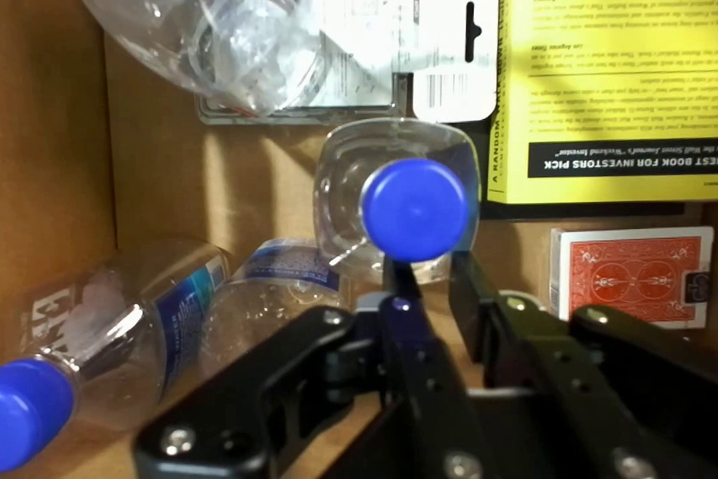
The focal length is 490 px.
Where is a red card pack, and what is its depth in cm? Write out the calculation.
Position in the image: (633, 270)
Edges: (550, 277), (709, 277)
Size in the image = 709 - 550 = 159 px
Real size ≈ 9.4 cm
Depth = focal length × real size / size in the image = 490 × 9.4 / 159 = 29.0 cm
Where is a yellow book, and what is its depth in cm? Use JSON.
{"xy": [630, 117], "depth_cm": 26.2}
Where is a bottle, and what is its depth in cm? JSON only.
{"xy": [110, 323], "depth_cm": 20.2}
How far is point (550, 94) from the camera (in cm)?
26.3
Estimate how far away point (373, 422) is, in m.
0.090
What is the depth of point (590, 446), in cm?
7.3
